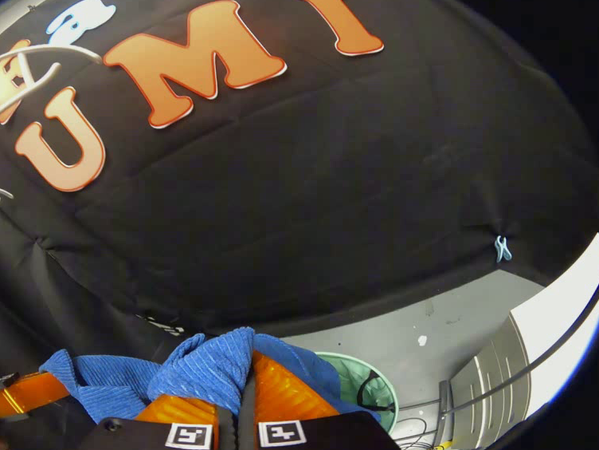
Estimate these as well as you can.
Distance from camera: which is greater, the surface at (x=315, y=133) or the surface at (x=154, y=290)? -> The surface at (x=154, y=290)
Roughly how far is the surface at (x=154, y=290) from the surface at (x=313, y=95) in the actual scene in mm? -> 920 mm
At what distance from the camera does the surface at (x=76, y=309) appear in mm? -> 550 mm
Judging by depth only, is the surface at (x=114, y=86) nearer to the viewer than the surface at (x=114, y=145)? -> Yep
